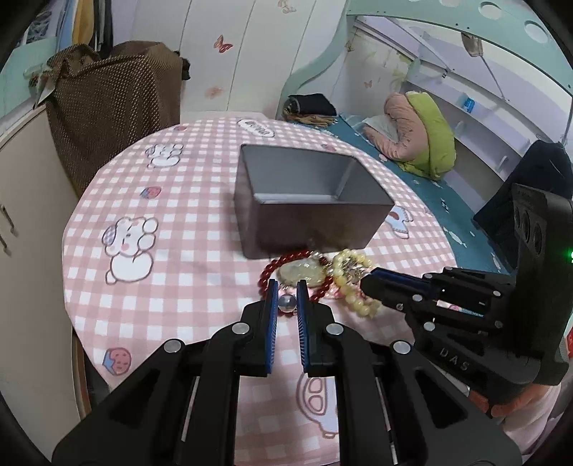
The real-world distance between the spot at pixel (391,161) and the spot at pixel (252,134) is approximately 124.4 centimeters.
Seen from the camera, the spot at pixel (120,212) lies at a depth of 19.2 centimeters.
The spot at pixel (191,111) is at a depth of 124.9 centimeters.
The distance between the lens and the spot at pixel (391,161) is 132.0 centimeters.
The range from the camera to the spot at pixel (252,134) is 39.0 centimeters.
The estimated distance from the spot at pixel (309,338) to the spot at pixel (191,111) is 159.9 centimeters.
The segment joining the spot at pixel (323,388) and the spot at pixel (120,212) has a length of 25.8 centimeters.
